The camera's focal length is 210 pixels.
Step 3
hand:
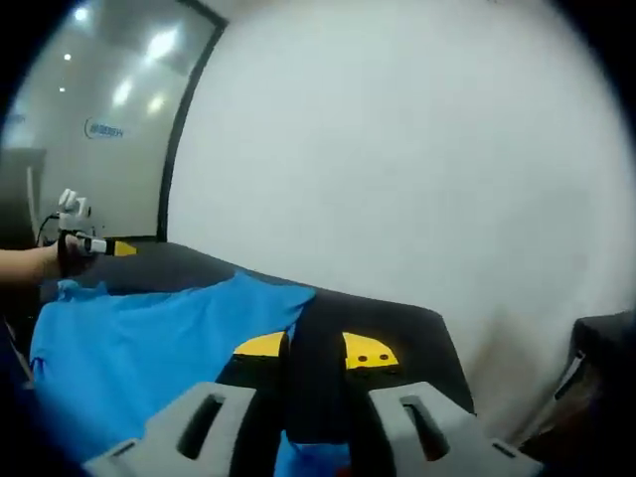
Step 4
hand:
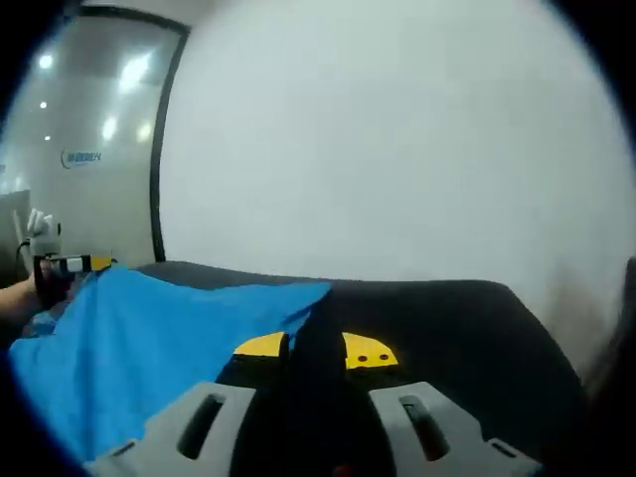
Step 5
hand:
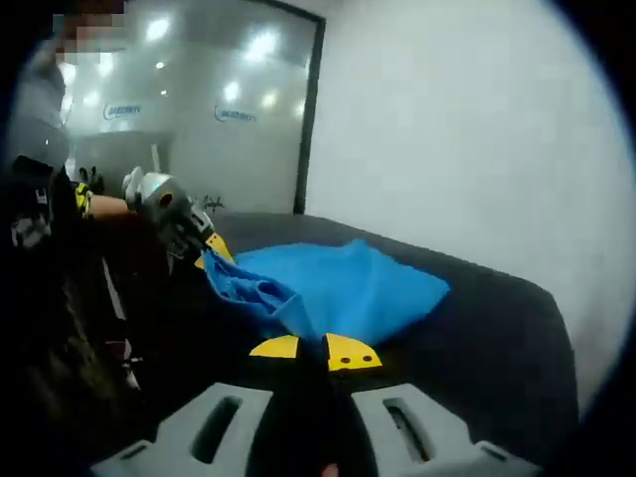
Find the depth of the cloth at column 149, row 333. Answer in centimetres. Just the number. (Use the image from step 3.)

22.4

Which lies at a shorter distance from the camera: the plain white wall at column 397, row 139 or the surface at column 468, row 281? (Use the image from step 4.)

surface at column 468, row 281

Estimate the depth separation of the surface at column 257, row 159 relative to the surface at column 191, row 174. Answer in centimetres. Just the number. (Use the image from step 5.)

18.1

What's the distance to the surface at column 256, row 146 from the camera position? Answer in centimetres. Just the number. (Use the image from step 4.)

51.9

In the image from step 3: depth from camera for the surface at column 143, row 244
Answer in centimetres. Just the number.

74.5

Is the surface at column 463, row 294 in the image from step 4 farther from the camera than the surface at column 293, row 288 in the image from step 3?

No.

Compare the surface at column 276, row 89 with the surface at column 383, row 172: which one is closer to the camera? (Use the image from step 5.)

surface at column 383, row 172

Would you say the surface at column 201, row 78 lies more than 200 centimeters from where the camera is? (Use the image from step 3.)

No.

